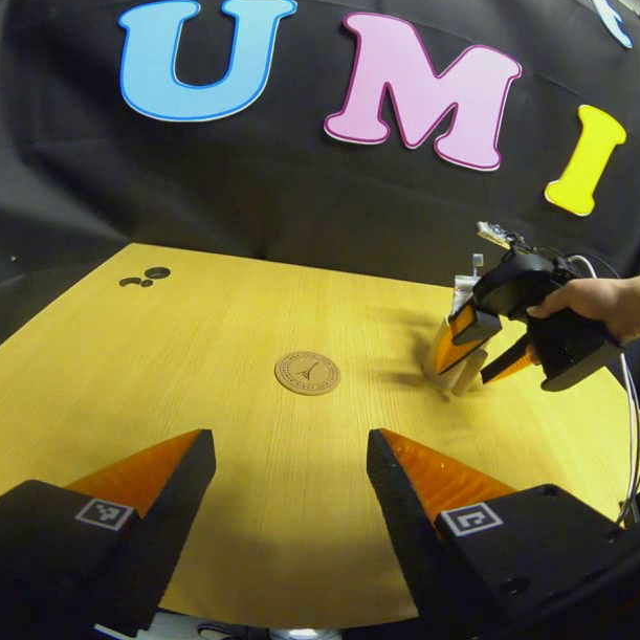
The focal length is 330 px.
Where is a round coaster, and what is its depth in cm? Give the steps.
Pixel: (305, 370)
Edge pixels: (274, 372), (338, 372)
Span in pixels = 338 − 274 = 64 px
Actual span ≈ 8.6 cm
Depth = focal length × actual span / span in pixels = 330 × 8.6 / 64 = 44.3 cm
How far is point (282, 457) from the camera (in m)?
0.304
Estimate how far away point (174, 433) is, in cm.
30.9
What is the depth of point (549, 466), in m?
0.257
